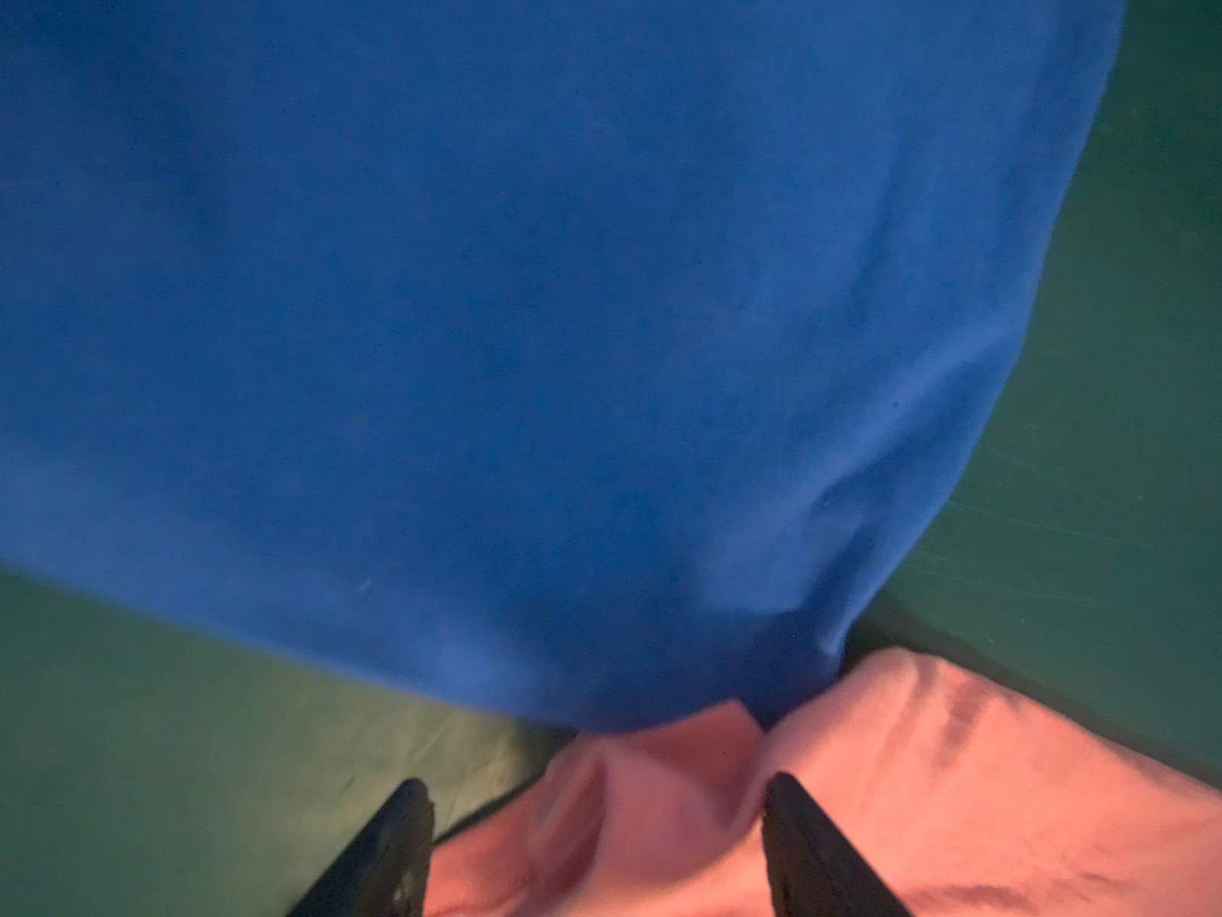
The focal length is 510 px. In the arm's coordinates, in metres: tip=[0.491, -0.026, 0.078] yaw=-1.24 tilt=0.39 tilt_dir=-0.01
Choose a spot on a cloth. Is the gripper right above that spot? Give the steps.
Cloth: at (999, 813)
Where the gripper would land: (574, 687)
Offset right in the picture ≈ 0.146 m
Offset up in the picture ≈ -0.063 m
Picture right, in the arm's axes = (cos(yaw), sin(yaw)) = (cos(-1.24), sin(-1.24)) = (0.325, -0.946)
Picture up, in the arm's axes = (-sin(yaw), cos(yaw)) = (0.946, 0.325)
Move = offset right * picture right + offset up * picture up = 0.146 * (0.325, -0.946) + (-0.063) * (0.946, 0.325) = (-0.012, -0.159) m
Goal = tip + move = (0.491, -0.026) + (-0.012, -0.159) = (0.479, -0.185) m
Length of the move = sqrt((-0.012)^2 + (-0.159)^2) = 0.159 m
Lined up (within 0.02 m)? 0.159 >= 0.02, so no
